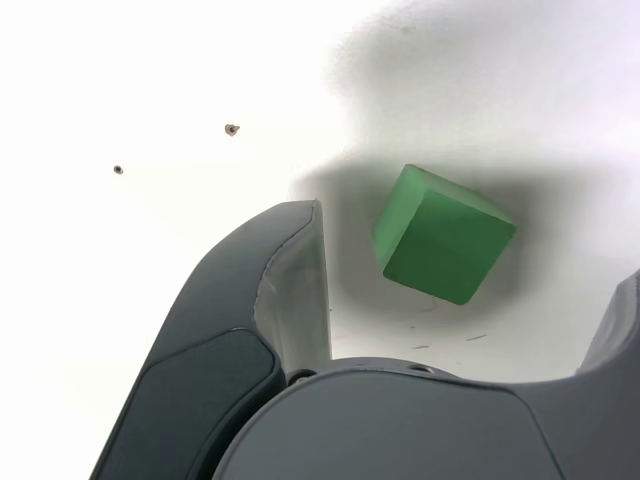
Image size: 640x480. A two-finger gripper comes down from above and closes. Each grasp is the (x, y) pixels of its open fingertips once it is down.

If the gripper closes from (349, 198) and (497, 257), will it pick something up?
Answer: Yes

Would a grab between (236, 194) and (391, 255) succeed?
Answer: No

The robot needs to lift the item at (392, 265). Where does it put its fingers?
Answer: [[337, 202], [513, 246]]

